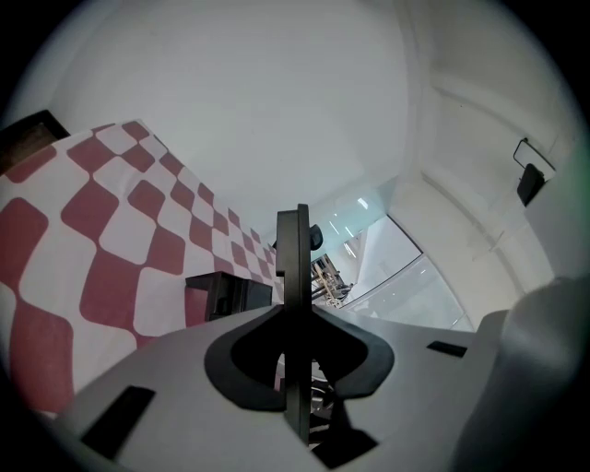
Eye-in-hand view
How far back from the lens is the spot at pixel x=283, y=159? Use metres. Round it. Answer in a sentence. -> The depth is 1.0 metres.
How far back from the lens is the spot at pixel x=353, y=218? Use metres. Round it. Answer in a sentence. -> The depth is 1.8 metres.
How far back from the lens is the spot at pixel x=396, y=157? Use metres. Round it. Answer in a sentence. -> The depth is 1.3 metres.
How far back from the lens is the spot at pixel x=323, y=187? Use metres. Round it. Answer in a sentence. -> The depth is 1.3 metres.
